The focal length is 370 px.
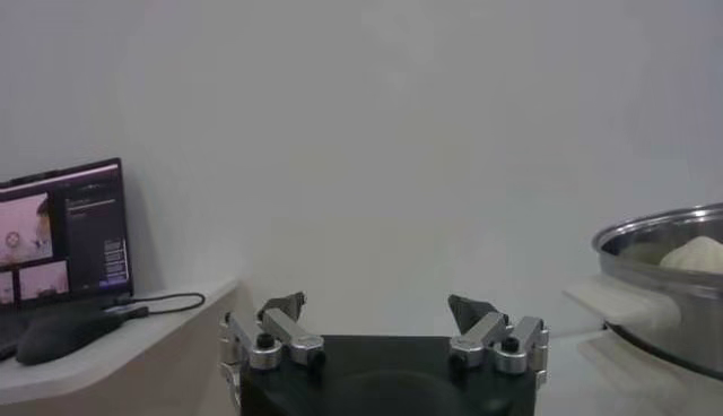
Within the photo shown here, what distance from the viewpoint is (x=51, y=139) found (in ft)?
2.267

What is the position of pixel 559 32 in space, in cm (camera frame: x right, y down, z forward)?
(31.5, -28.4, 59.1)

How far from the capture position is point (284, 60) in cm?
64.0

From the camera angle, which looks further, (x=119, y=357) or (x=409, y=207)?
(x=409, y=207)

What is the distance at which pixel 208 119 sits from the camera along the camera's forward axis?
66.1 centimetres

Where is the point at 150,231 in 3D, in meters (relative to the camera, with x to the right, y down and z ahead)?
(-0.396, 0.040, 0.687)

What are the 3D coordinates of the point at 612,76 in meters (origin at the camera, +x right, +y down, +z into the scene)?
(0.397, -0.212, 0.586)

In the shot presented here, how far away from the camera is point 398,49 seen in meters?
0.620

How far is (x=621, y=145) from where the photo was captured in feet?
1.938

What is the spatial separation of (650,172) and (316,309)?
1.960 feet

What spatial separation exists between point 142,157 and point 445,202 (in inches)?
21.76

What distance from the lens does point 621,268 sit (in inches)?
12.35

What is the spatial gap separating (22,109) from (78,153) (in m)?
0.136

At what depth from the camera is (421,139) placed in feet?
2.053

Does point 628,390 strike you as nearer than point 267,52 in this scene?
Yes

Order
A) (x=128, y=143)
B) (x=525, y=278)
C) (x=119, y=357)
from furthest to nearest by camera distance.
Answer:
(x=128, y=143)
(x=525, y=278)
(x=119, y=357)

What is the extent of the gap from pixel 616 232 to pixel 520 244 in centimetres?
20.7

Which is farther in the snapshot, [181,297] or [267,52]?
[267,52]

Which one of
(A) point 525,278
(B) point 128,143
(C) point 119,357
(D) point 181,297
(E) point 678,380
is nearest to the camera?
(E) point 678,380

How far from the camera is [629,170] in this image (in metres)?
0.592

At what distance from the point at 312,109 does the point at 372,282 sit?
0.317m

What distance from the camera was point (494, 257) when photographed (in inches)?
24.72

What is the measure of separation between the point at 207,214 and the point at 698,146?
0.820m
